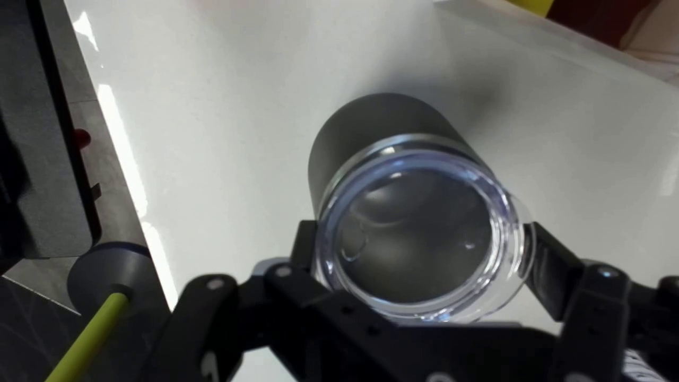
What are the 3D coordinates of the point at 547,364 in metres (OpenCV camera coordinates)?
(0.041, 0.034, 0.077)

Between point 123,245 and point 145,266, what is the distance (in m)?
0.089

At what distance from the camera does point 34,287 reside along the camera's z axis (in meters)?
1.247

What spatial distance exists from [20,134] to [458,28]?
0.315 metres

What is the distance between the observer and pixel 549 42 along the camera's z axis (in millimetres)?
243

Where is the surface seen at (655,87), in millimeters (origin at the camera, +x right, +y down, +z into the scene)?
(210, -70, 260)

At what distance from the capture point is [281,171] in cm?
26.5

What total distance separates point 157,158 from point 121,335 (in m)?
1.345

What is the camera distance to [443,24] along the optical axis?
0.772 feet

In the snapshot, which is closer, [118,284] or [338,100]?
[338,100]

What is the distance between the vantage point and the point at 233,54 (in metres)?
0.234

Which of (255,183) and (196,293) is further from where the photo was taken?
(255,183)

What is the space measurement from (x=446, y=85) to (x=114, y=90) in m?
0.207

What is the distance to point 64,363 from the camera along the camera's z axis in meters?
0.999

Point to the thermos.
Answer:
(365, 122)

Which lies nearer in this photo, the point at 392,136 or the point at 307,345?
the point at 307,345

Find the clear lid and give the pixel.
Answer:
[413, 239]

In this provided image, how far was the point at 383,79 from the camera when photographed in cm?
24.6

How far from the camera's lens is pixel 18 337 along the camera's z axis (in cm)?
132.0
